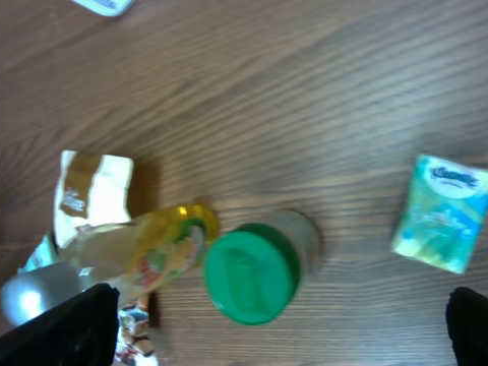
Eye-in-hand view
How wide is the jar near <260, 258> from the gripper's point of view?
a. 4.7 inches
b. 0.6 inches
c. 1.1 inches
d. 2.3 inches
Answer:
d
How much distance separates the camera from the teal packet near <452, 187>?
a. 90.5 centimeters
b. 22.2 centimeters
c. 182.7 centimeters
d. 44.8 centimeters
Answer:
b
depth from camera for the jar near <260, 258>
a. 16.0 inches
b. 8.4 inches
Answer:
b
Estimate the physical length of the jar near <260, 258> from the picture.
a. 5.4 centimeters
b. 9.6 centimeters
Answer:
b
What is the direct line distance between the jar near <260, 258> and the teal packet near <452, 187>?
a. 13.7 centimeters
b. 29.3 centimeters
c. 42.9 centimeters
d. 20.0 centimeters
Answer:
a
